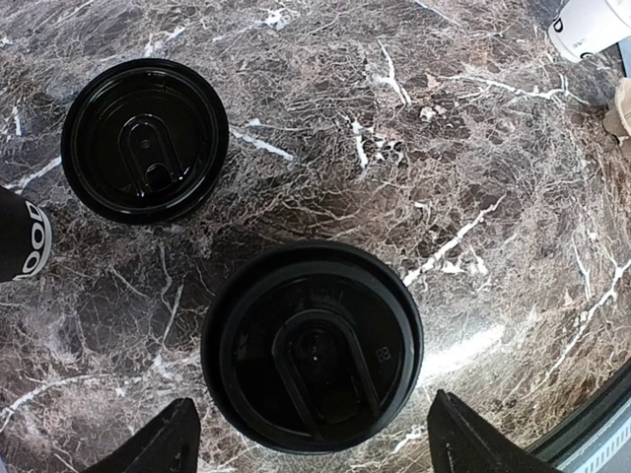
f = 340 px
1. From the camera's view, to reach the cup, which way must the black lid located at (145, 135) travel horizontally?
left
2. which way does the cup move in the image to get to the black lid, up or down?
up
